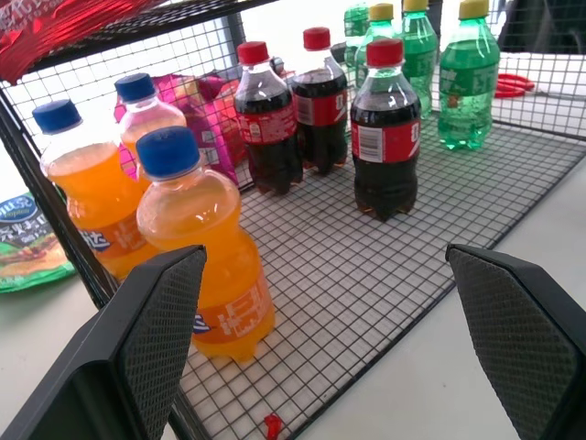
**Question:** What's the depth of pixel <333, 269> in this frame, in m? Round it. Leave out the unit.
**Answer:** 0.31

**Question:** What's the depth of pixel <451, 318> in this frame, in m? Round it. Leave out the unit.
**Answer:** 0.25

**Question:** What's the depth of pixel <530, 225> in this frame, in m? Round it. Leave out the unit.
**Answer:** 0.31

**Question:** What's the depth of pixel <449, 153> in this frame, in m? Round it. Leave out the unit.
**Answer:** 0.43

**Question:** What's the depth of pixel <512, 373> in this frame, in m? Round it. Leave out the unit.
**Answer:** 0.07

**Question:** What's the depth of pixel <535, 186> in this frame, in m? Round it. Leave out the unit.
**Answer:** 0.35

